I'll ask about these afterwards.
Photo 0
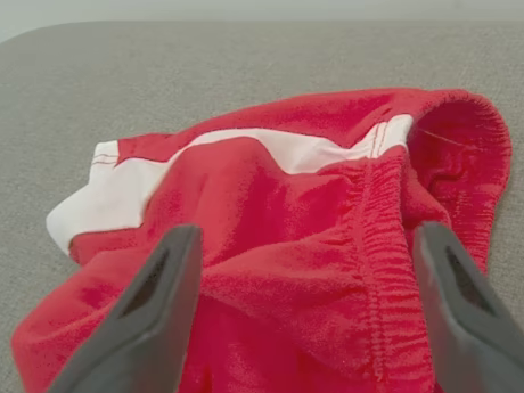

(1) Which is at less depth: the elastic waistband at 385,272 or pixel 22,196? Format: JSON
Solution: {"answer": "elastic waistband at 385,272"}
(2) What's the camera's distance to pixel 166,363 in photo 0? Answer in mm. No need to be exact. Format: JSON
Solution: {"answer_mm": 87}
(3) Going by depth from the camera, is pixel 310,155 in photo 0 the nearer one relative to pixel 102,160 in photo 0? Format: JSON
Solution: {"answer": true}
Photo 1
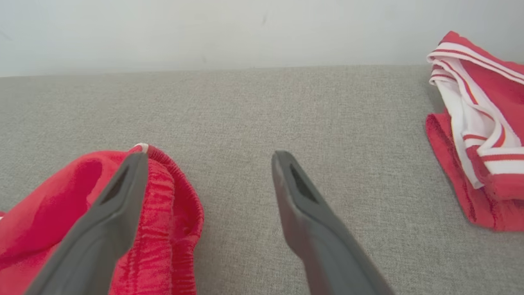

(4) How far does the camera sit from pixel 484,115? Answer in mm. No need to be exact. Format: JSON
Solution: {"answer_mm": 225}
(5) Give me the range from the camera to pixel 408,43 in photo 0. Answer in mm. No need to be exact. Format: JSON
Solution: {"answer_mm": 346}
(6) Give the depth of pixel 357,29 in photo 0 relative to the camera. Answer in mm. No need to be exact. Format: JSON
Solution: {"answer_mm": 381}
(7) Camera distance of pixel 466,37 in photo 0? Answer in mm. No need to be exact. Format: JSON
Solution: {"answer_mm": 334}
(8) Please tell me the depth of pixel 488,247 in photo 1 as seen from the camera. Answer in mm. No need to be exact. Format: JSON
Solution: {"answer_mm": 197}
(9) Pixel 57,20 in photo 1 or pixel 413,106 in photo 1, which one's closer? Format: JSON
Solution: {"answer": "pixel 413,106 in photo 1"}
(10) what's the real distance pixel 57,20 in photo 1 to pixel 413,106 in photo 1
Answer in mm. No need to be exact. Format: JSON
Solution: {"answer_mm": 586}
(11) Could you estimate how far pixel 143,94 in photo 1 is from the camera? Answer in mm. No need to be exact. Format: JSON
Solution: {"answer_mm": 353}
